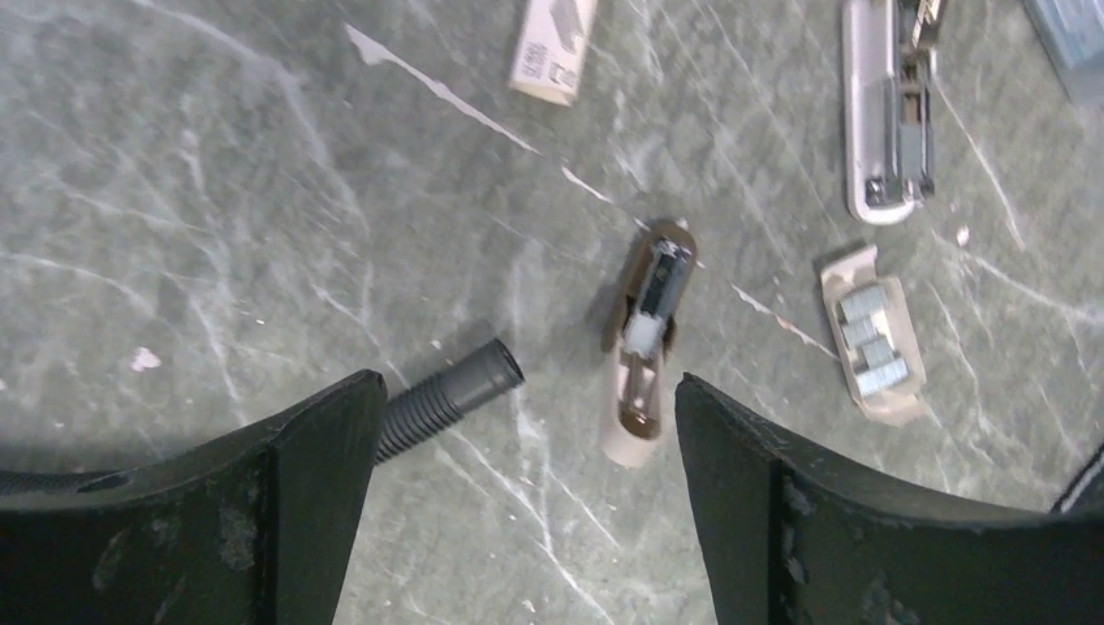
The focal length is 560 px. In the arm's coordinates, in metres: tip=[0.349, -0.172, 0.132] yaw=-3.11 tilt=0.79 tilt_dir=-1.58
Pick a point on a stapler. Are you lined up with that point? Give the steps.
Stapler: at (638, 337)
Spot straight below the gripper: (528, 327)
Offset right in the picture ≈ 0.050 m
Offset up in the picture ≈ -0.002 m
Picture right, in the arm's axes = (cos(yaw), sin(yaw)) = (cos(-3.11), sin(-3.11)) = (-1.000, -0.032)
Picture up, in the arm's axes = (-sin(yaw), cos(yaw)) = (0.032, -1.000)
Move = offset right * picture right + offset up * picture up = 0.050 * (-1.000, -0.032) + (-0.002) * (0.032, -1.000) = (-0.050, 0.000) m
Target = tip + move = (0.349, -0.172) + (-0.050, 0.000) = (0.299, -0.172) m
Length of the move = sqrt((-0.050)^2 + 0.000^2) = 0.050 m
Lined up (within 0.02 m)? 0.050 >= 0.02, so no
